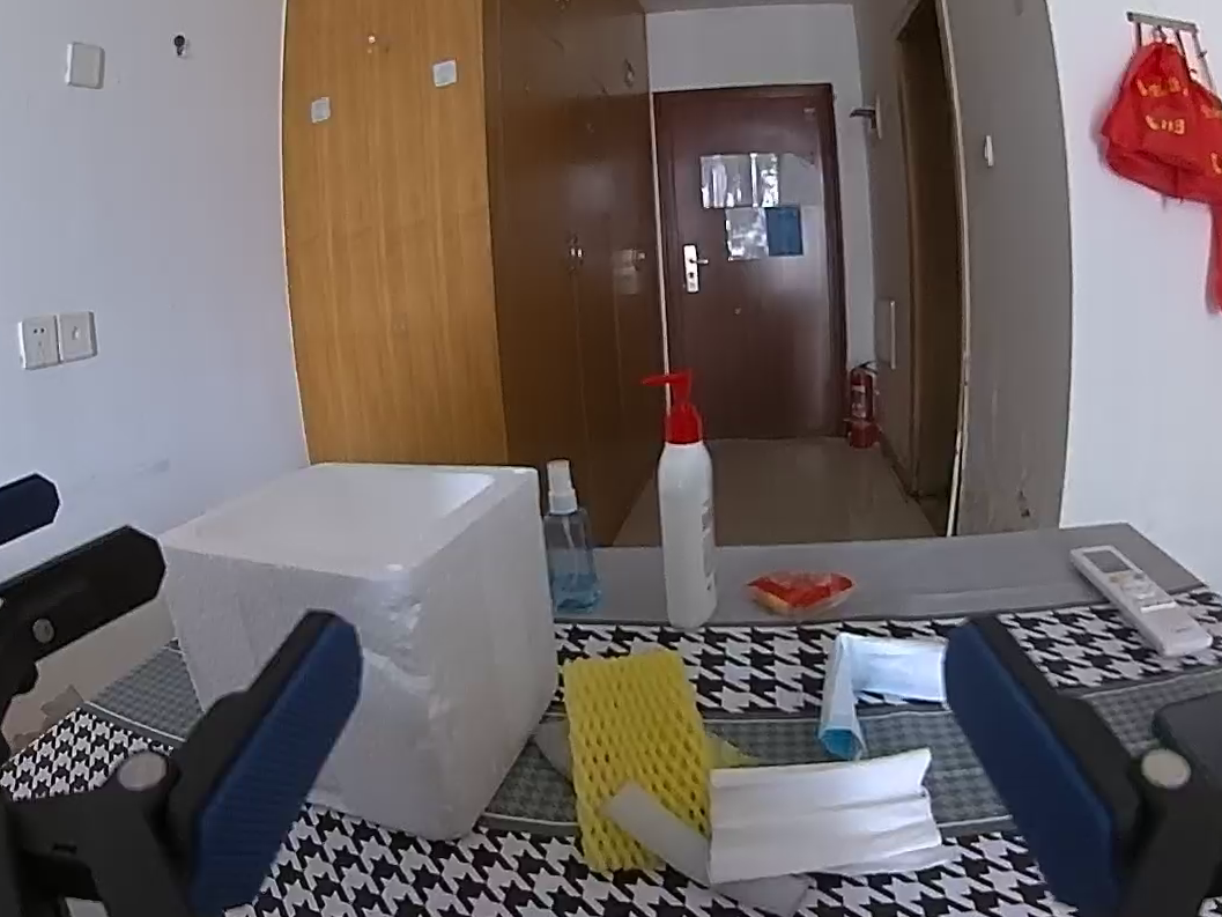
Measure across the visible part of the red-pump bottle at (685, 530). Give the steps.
Actual size ≈ 20.0 cm
Endpoints: (681, 373), (689, 629)
Size in pixels = √((689 − 681)² + (629 − 373)²) = 256 px
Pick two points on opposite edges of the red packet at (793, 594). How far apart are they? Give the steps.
Actual size ≈ 8.1 cm
Endpoints: (749, 594), (848, 594)
Size in pixels = 848 − 749 = 99 px
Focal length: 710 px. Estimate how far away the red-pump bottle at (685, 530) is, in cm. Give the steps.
Depth = focal length × actual size / size in pixels = 710 × 20.0 / 256 = 55.5 cm
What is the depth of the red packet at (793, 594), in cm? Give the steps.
Depth = focal length × actual size / size in pixels = 710 × 8.1 / 99 = 58.1 cm
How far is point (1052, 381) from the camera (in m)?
1.408
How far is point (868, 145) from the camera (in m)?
3.584
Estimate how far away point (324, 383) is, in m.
1.692
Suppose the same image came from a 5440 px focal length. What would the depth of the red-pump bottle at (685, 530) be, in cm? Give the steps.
Depth = focal length × actual size / size in pixels = 5440 × 20.0 / 256 = 425.0 cm
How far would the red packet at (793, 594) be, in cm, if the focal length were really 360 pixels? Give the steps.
Depth = focal length × actual size / size in pixels = 360 × 8.1 / 99 = 29.5 cm
